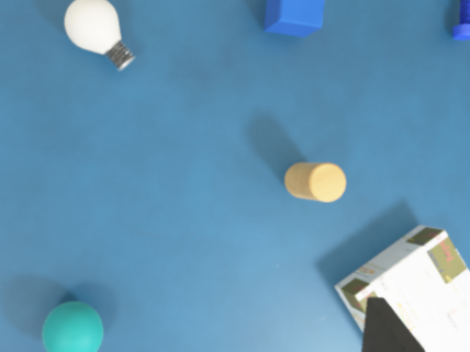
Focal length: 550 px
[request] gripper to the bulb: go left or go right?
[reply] Left.
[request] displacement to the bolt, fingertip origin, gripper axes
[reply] 0.204 m right, 0.085 m up and 0.258 m forward.
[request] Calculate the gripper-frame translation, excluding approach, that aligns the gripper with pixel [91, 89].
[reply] 0.045 m left and 0.035 m up.
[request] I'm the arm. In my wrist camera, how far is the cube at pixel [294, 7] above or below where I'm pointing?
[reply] 0.085 m up.
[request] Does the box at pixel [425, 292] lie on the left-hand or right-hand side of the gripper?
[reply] Right.
